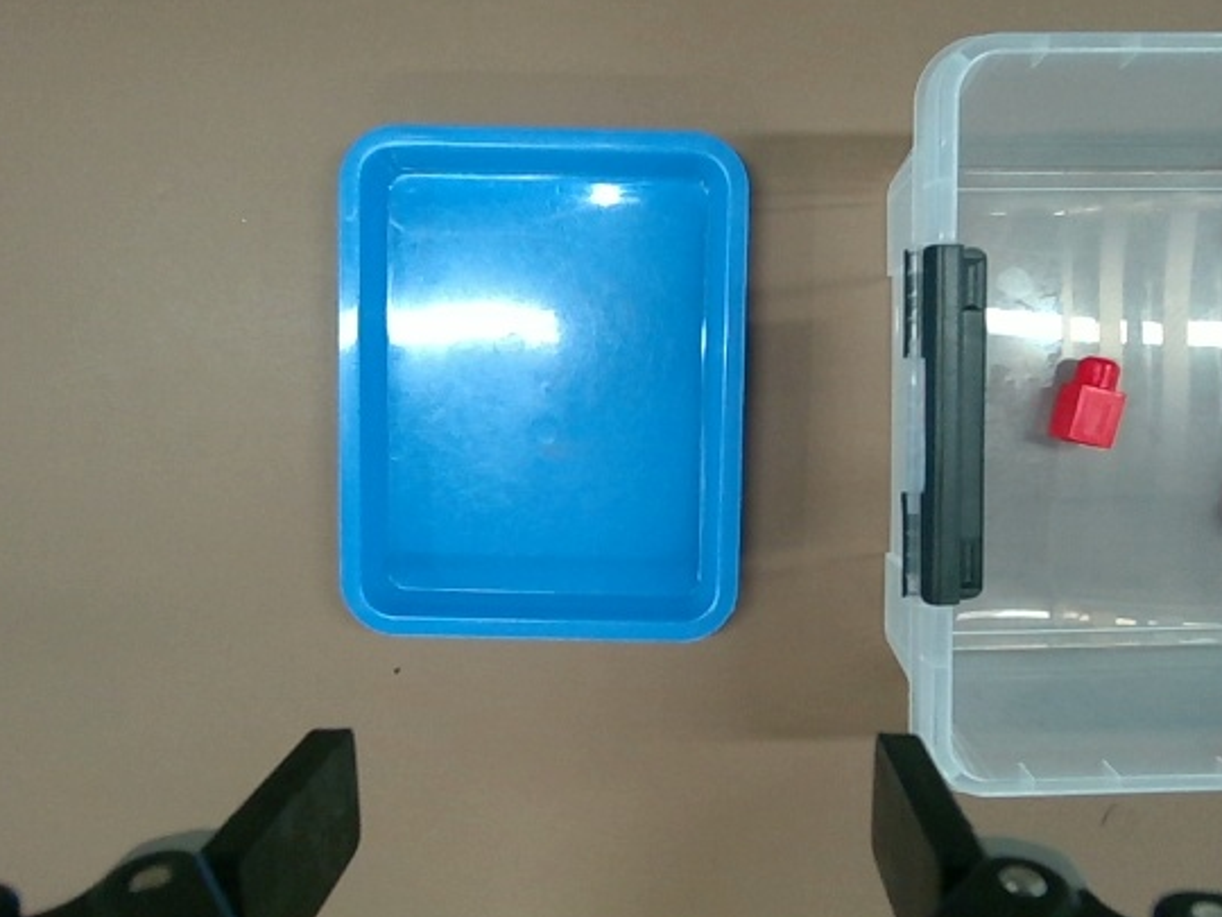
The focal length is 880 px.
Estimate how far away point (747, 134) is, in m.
0.588
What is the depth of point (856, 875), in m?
0.629
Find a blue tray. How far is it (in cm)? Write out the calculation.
Location: (372, 386)
Opposite edges: (536, 636), (547, 129)
Size in pixels = √((547 - 536)² + (636 - 129)²) = 507 px
Real size ≈ 33.0 cm
Depth = focal length × real size / size in pixels = 880 × 33.0 / 507 = 57.3 cm
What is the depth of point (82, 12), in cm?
57.4
